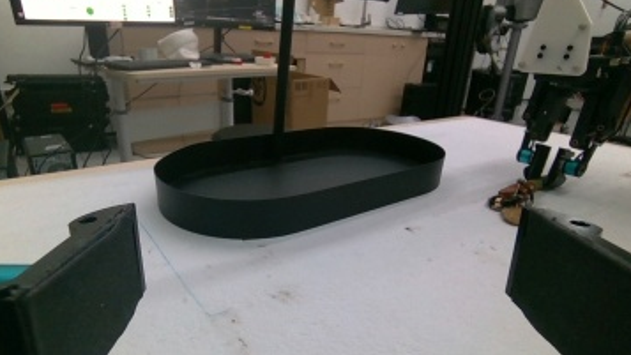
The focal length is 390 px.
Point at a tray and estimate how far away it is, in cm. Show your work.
Pixel: (253, 186)
Edges: (157, 199), (440, 165)
Size in pixels = sqrt((440 - 157)^2 + (199 - 165)^2) = 285 px
True size: about 25.6 cm
Distance from the camera = focal length * true size / size in pixels = 390 * 25.6 / 285 = 35.0 cm
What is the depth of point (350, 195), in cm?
30.2
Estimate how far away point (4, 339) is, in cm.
5.3
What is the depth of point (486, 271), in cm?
25.0
